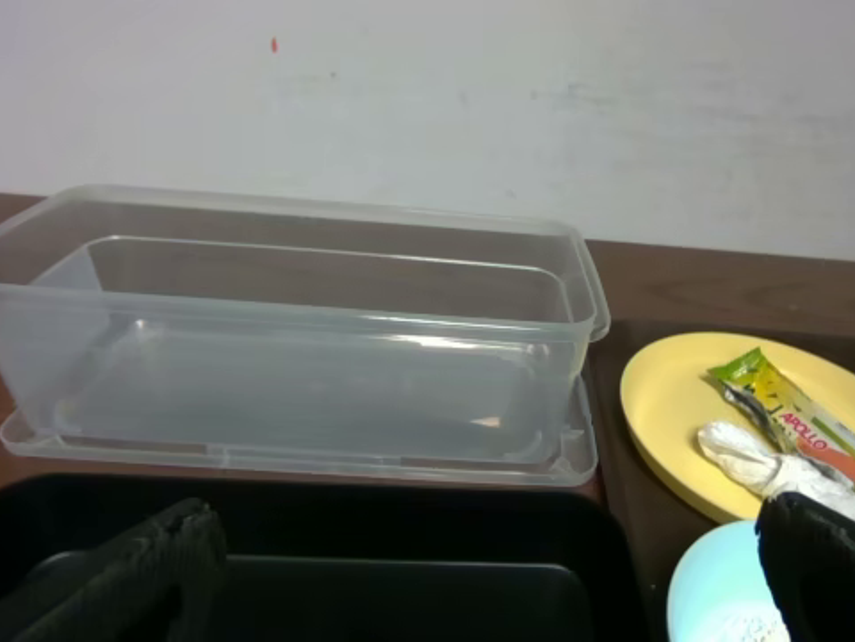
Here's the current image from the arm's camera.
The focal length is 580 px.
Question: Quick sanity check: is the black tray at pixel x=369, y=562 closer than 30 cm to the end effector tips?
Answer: Yes.

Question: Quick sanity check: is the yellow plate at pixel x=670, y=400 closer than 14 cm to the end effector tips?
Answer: No.

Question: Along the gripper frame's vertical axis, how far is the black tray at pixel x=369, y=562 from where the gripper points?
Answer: 14.5 cm down.

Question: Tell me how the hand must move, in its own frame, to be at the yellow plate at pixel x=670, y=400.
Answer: 12.1 cm right, 14.1 cm down, 24.9 cm forward.

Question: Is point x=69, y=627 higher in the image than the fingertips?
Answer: No.

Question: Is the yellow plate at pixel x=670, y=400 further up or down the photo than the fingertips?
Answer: Up.

